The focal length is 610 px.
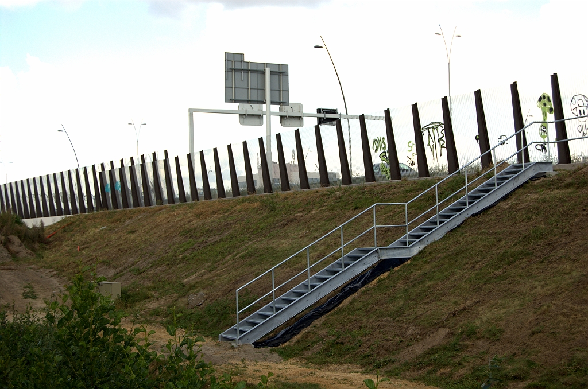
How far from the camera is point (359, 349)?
1145 centimetres

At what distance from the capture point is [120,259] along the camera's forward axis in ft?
88.5

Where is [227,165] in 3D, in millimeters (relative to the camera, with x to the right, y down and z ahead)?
(-3856, -1686, 35281)

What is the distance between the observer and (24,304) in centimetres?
2078

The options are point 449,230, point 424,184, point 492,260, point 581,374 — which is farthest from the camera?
point 424,184

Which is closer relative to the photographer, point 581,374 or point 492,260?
point 581,374

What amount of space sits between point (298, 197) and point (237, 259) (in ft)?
17.3

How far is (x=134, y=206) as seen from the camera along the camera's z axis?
47781mm

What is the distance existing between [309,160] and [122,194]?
90.3 feet

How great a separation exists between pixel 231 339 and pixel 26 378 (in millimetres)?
7925

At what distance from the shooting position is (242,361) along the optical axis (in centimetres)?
1173

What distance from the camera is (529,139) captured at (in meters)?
17.9

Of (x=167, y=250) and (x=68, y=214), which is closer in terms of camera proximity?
(x=167, y=250)

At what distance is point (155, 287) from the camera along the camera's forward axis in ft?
67.8

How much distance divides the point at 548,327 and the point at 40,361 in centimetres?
738

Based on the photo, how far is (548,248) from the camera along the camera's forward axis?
1191 cm

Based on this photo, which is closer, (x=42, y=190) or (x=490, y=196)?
(x=490, y=196)

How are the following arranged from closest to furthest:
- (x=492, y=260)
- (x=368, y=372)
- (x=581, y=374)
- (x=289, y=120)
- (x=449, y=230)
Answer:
(x=581, y=374), (x=368, y=372), (x=492, y=260), (x=449, y=230), (x=289, y=120)

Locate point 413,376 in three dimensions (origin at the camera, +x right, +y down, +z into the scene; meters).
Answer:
(1.92, 2.93, 9.75)

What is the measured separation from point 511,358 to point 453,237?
17.6 feet

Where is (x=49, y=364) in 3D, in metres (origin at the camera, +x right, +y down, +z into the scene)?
(-2.23, 1.55, 5.54)

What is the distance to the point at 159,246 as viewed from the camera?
85.3 feet

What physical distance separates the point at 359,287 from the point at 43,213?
62228 millimetres
